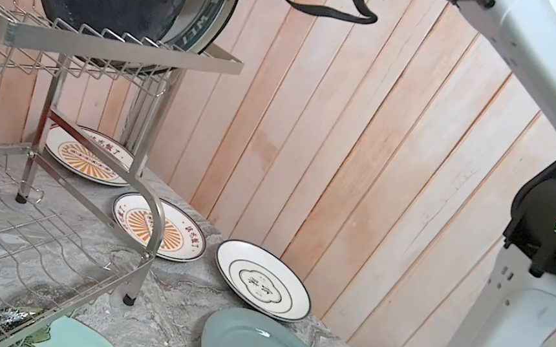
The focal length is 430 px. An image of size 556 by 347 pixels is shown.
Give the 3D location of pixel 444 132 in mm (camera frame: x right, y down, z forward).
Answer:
(275, -58, 812)

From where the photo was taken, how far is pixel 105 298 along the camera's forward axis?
0.541 metres

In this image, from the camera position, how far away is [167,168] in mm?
1014

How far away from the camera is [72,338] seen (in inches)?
17.37

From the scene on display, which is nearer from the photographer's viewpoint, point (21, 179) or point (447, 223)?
point (21, 179)

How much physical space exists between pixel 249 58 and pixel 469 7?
62.0 centimetres

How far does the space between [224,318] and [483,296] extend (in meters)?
0.333

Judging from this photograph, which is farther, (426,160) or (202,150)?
(202,150)

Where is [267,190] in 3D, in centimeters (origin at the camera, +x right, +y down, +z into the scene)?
(-3.0, 3.9, 92.9)

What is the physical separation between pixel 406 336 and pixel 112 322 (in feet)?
1.875

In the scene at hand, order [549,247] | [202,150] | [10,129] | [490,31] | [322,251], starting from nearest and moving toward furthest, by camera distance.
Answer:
[490,31] < [549,247] < [10,129] < [322,251] < [202,150]

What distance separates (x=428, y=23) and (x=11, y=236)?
734mm

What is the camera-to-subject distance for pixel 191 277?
69.6 centimetres

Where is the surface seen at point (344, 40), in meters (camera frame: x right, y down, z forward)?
(0.113, -0.221, 0.863)

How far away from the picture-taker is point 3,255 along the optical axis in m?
0.499

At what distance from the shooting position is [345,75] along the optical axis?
0.866 m

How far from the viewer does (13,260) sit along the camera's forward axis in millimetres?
502

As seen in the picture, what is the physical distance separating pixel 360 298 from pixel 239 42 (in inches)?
21.40

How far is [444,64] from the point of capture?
809 mm

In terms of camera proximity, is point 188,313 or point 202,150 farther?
point 202,150

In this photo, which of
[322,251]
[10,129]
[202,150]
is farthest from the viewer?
[202,150]

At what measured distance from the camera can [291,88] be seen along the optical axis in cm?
90.2

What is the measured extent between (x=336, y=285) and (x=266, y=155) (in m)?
0.288
